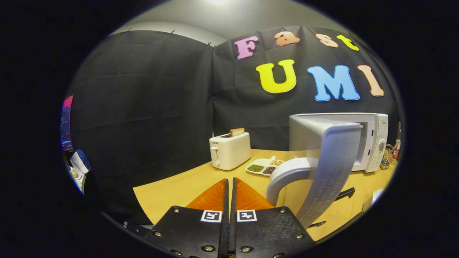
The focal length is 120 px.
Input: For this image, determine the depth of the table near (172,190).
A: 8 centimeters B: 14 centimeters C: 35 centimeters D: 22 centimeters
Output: C: 35 centimeters
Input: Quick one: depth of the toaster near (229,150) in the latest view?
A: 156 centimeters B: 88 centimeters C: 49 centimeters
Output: C: 49 centimeters
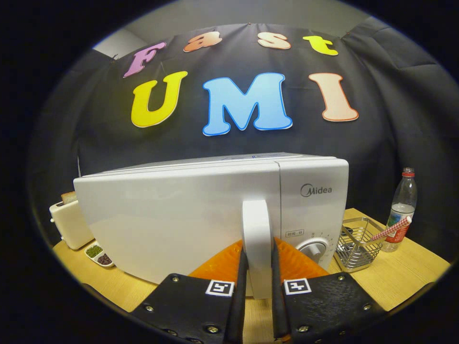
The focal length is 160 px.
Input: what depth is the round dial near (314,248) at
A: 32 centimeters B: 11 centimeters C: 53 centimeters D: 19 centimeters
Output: B: 11 centimeters
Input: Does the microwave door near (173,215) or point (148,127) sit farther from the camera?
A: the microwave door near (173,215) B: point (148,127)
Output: B: point (148,127)
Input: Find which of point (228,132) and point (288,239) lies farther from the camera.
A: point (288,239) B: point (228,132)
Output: B: point (228,132)
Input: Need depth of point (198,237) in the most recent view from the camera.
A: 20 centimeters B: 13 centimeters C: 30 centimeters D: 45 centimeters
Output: B: 13 centimeters
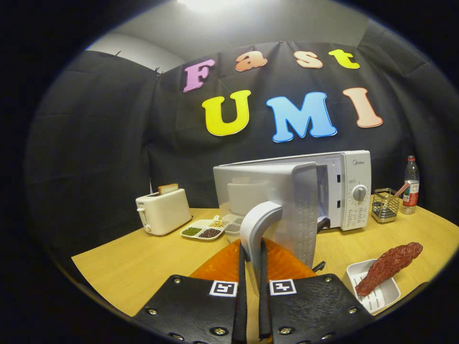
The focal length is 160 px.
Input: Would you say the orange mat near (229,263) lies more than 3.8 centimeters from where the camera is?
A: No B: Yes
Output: B: Yes
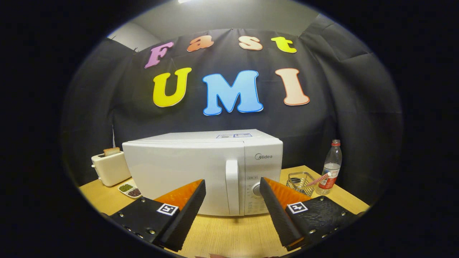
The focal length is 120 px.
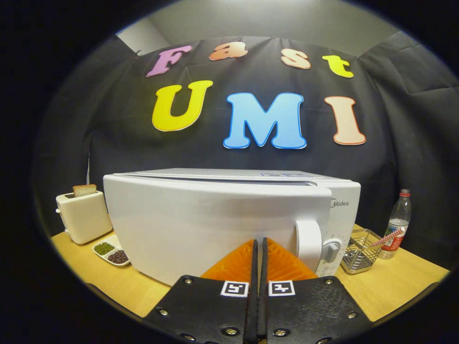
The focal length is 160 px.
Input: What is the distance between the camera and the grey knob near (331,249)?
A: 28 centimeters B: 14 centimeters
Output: B: 14 centimeters
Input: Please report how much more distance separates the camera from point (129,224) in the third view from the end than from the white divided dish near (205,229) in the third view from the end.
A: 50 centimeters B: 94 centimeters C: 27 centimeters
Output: C: 27 centimeters
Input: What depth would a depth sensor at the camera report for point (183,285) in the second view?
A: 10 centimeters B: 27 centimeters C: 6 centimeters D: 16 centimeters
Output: C: 6 centimeters
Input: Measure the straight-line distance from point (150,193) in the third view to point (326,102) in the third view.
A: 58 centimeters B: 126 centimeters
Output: B: 126 centimeters
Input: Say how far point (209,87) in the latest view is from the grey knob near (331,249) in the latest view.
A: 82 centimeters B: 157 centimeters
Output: A: 82 centimeters
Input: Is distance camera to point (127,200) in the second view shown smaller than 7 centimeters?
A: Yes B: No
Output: B: No
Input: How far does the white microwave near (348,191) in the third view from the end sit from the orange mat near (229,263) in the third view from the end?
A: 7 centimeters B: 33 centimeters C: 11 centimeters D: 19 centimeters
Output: B: 33 centimeters
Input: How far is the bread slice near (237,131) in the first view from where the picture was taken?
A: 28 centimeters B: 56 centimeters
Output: B: 56 centimeters
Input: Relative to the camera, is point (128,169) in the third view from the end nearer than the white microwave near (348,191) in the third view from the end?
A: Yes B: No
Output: B: No
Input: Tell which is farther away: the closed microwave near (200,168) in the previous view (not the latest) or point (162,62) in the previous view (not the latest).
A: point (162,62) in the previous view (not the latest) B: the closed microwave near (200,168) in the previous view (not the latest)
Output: A: point (162,62) in the previous view (not the latest)
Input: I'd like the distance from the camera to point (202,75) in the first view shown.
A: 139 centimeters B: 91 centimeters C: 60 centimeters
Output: B: 91 centimeters
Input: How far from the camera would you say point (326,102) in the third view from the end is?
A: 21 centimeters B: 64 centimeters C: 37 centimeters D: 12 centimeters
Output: B: 64 centimeters
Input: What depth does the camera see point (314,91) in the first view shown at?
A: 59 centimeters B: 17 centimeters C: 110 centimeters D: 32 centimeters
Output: A: 59 centimeters
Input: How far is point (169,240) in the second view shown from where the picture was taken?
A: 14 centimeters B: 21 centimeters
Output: A: 14 centimeters
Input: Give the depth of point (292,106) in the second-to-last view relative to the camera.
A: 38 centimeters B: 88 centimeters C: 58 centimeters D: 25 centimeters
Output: C: 58 centimeters
